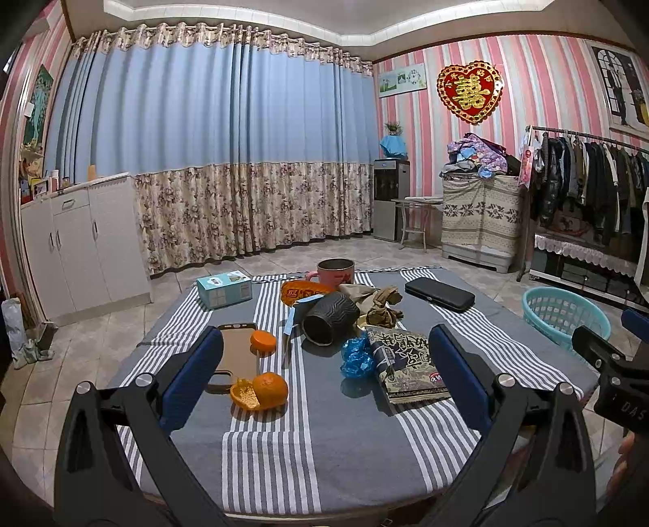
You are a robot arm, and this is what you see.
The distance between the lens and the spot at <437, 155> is 2.58 metres.
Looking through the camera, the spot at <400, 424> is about 0.21 metres away.
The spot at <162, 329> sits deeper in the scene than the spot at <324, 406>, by 0.13 metres.
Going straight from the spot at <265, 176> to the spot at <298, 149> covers 0.50 metres.
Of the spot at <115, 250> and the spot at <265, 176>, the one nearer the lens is the spot at <115, 250>.
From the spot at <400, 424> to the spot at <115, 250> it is 1.84 metres.
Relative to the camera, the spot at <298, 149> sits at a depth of 2.59 metres.
